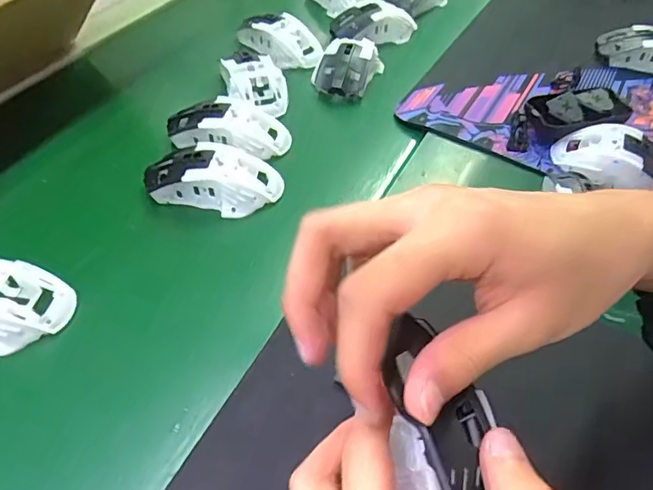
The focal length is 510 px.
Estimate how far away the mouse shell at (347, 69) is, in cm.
57.1
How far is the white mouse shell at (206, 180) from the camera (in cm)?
44.3
